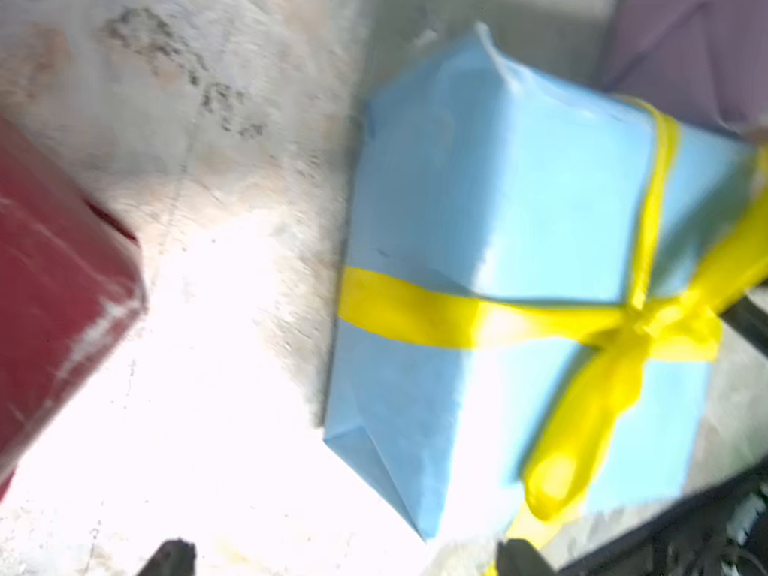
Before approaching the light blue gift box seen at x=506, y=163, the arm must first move 4.4cm to the right and 5.0cm up.
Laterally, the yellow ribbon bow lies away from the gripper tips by 9.6cm to the right.
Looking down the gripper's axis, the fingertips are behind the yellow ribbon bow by 7.7cm.
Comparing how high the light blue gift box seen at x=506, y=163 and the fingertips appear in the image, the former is higher.
